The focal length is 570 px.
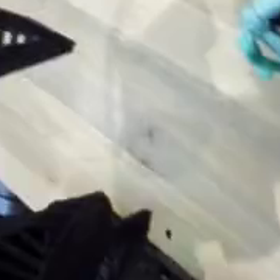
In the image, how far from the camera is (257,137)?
0.38 metres

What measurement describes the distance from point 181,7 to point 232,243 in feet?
0.58

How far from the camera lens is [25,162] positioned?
599 millimetres

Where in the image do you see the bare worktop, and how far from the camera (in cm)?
[199, 128], 42.0 cm

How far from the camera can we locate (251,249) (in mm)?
403

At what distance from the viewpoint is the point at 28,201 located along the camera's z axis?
60.6 centimetres

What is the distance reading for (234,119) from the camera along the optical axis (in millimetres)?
395

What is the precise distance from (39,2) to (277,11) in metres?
0.33

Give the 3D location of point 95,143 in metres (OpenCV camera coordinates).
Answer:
(-0.037, 0.004, 0.513)

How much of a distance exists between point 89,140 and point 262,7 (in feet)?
0.92

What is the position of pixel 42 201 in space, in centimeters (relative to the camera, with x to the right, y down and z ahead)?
(-9.4, 6.2, 58.8)

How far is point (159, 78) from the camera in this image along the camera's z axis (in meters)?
0.44

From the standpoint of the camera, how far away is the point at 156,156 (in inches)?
18.08

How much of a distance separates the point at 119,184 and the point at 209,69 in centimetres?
14.6

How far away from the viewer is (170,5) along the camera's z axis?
42.3 cm
